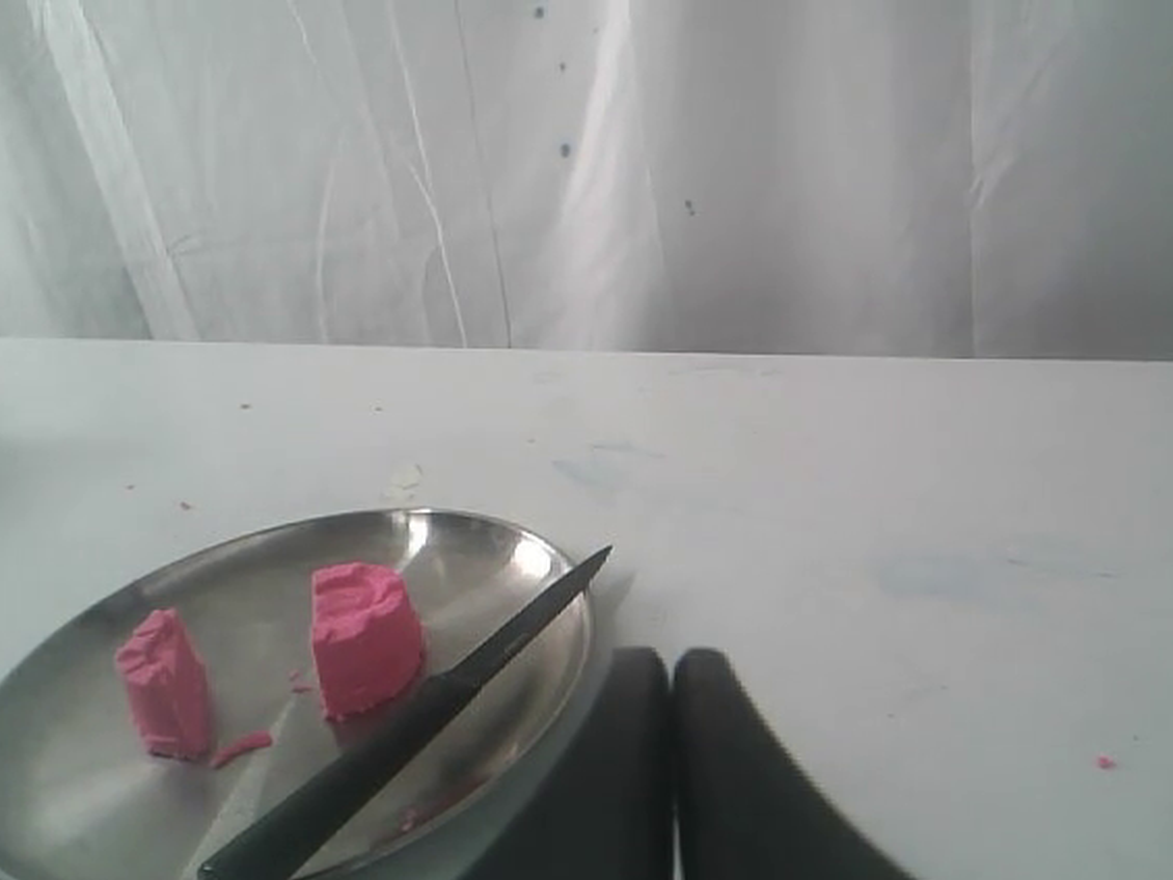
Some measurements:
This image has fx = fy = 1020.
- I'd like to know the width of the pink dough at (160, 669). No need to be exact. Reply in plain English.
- I'd say 3 cm.
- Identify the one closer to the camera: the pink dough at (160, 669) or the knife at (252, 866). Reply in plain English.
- Going with the knife.
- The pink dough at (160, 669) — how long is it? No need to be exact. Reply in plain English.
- My estimate is 6 cm.
